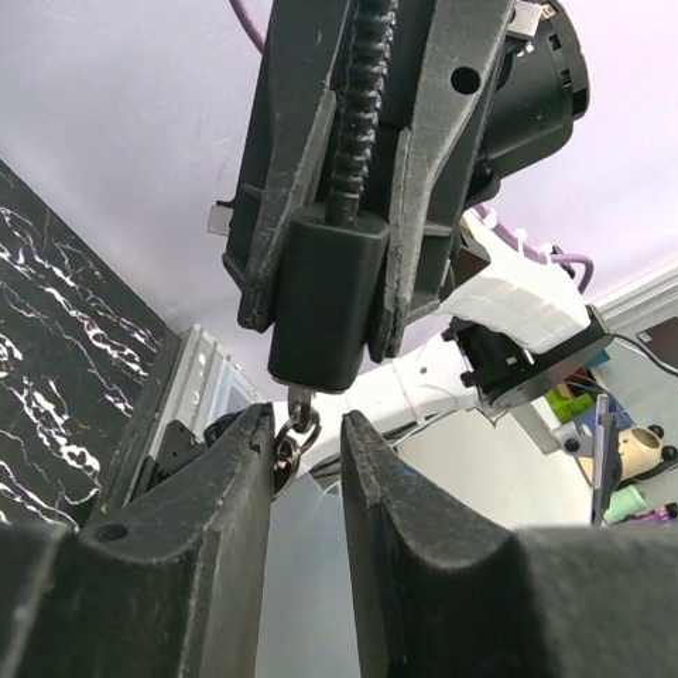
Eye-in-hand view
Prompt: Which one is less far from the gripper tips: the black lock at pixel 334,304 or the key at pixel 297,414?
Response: The key, it's closer.

